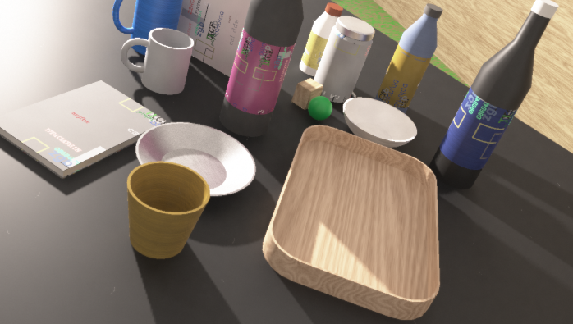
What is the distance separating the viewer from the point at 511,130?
1.19 meters

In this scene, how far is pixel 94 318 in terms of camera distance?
0.56 m

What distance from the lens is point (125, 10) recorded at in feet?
3.67

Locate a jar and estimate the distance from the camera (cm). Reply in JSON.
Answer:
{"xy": [344, 58], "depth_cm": 100.5}

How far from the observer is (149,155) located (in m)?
0.76

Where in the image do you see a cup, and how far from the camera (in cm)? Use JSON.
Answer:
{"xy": [165, 195], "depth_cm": 67.1}

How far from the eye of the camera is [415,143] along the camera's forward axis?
102.6cm

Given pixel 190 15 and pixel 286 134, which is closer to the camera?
pixel 286 134

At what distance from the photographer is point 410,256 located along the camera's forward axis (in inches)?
30.16

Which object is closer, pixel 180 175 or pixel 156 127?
pixel 180 175

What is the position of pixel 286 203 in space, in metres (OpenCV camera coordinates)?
(-0.001, 0.055, 0.779)

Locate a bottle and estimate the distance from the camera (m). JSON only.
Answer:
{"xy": [410, 60], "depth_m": 1.035}

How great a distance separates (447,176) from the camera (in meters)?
0.94

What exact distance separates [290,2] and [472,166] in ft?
1.25

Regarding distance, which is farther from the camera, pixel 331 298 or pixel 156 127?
pixel 156 127

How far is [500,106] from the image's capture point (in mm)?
861

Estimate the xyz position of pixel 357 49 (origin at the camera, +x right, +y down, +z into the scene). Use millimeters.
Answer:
(118, -187, 996)

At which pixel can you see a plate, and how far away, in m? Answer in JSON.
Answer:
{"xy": [199, 154], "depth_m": 0.810}

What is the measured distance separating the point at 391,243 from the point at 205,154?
27.6 cm

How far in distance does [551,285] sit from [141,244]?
55.0 cm

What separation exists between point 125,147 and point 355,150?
35.3 centimetres
